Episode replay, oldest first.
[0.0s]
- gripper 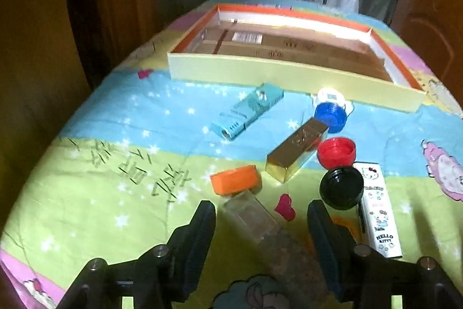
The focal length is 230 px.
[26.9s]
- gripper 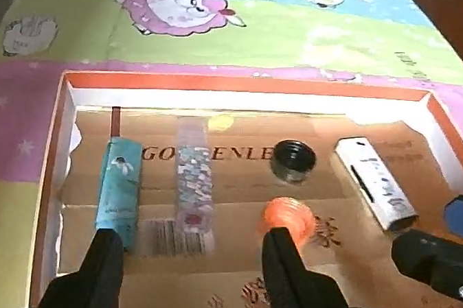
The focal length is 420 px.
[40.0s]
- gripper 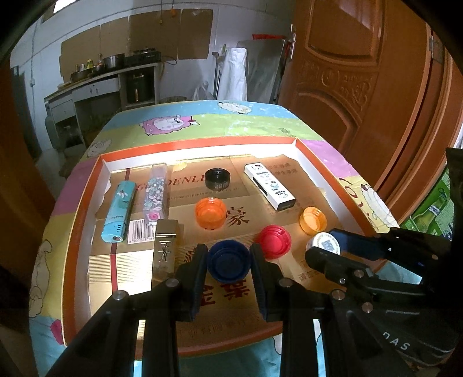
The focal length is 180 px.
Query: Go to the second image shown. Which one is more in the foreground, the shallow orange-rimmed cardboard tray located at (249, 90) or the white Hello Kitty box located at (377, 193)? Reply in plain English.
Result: For the shallow orange-rimmed cardboard tray located at (249, 90) versus the white Hello Kitty box located at (377, 193), closer to the camera is the white Hello Kitty box.
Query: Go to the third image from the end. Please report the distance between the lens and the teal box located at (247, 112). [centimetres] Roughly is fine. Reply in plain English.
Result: The camera's distance to the teal box located at (247, 112) comes out to 20 centimetres.
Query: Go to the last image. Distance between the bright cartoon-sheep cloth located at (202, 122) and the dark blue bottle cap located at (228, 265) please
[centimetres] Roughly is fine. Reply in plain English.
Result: In the real scene, the bright cartoon-sheep cloth located at (202, 122) and the dark blue bottle cap located at (228, 265) are separated by 32 centimetres, point to point.
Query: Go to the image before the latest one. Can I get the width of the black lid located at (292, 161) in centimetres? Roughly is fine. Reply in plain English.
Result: The estimated width of the black lid located at (292, 161) is 3 centimetres.
